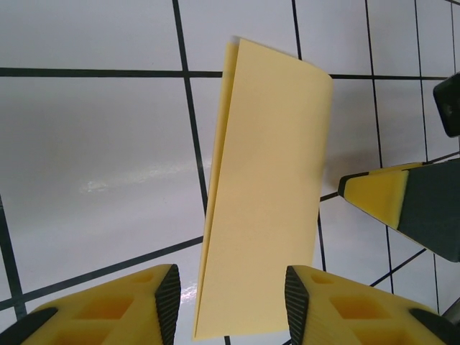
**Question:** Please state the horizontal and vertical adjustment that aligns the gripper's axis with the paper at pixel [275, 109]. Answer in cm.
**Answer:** Right: 3.2 cm, up: 2.2 cm.

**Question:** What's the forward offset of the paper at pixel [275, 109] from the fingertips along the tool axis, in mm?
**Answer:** 138 mm.

